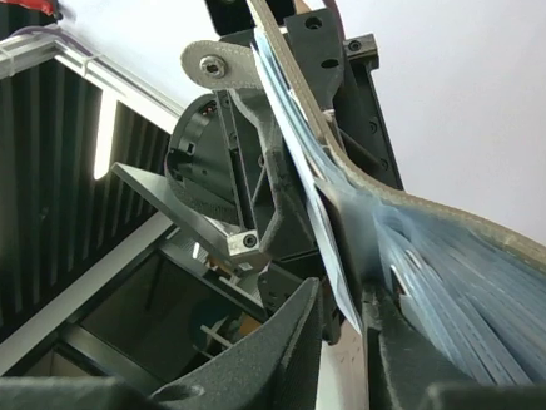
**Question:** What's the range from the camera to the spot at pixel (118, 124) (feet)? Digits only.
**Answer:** 12.7

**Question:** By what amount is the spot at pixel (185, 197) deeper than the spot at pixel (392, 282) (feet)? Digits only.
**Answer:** 0.7

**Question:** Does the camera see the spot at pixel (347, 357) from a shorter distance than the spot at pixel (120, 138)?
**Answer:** Yes.

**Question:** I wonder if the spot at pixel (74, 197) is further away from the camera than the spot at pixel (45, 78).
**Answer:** Yes.

